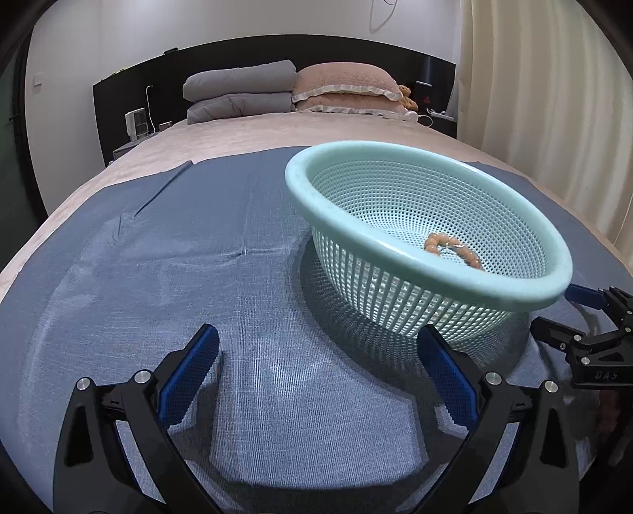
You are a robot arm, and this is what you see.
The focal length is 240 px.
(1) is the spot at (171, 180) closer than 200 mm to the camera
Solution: No.
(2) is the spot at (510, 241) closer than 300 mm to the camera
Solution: Yes.
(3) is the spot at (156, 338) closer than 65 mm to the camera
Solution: No.
